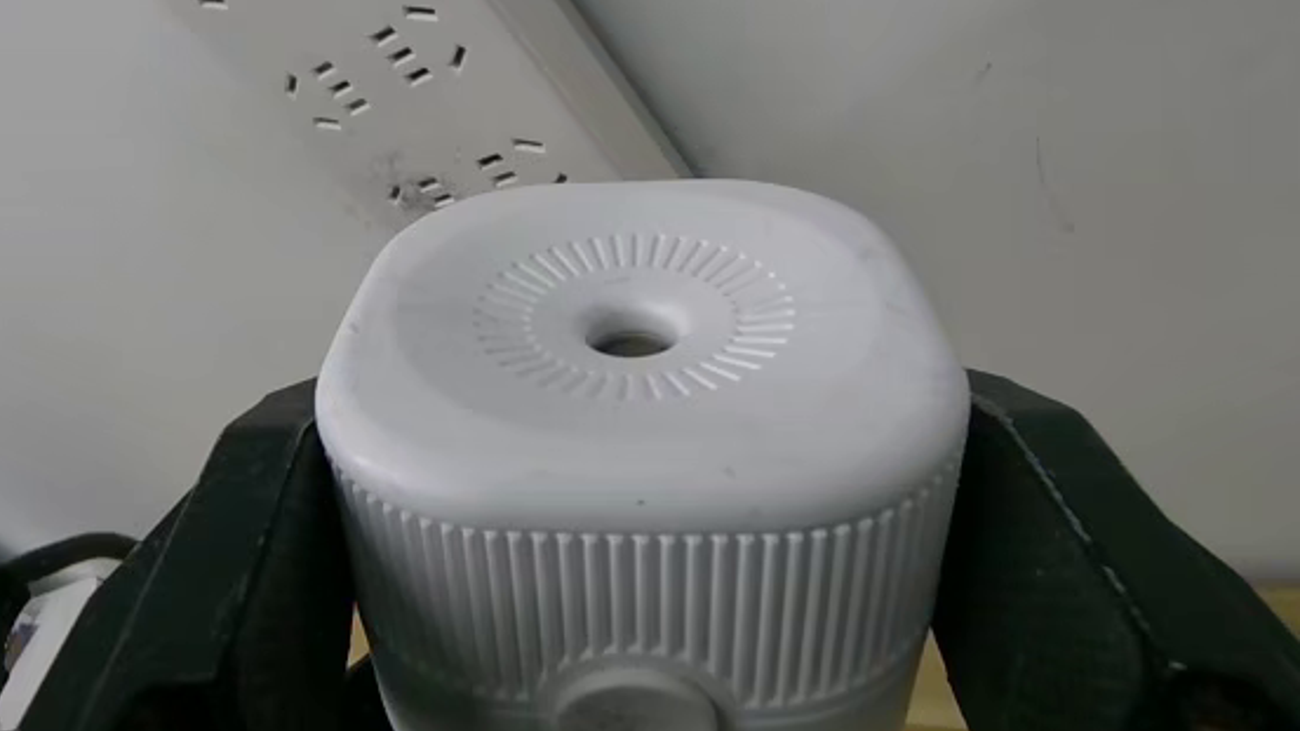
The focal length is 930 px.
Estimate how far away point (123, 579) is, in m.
0.06
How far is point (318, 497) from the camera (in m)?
0.08
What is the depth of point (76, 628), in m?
0.06
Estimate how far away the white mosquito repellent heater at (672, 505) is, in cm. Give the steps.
Actual span: about 4.7 cm
Opposite edges: (344, 505), (950, 505)
Apparent span = 950 - 344 = 606 px
Distance = focal length * actual span / apparent span = 930 * 4.7 / 606 = 7.2 cm
